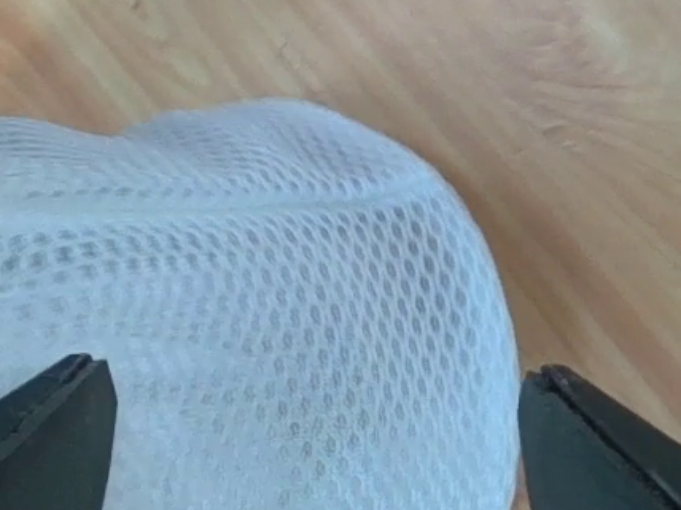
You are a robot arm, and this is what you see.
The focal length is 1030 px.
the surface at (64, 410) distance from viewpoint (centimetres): 12.3
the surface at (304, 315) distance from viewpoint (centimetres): 20.6
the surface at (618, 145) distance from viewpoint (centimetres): 25.4
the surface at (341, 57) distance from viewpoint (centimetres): 28.2
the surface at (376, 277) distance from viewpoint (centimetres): 21.4
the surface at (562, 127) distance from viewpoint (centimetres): 25.9
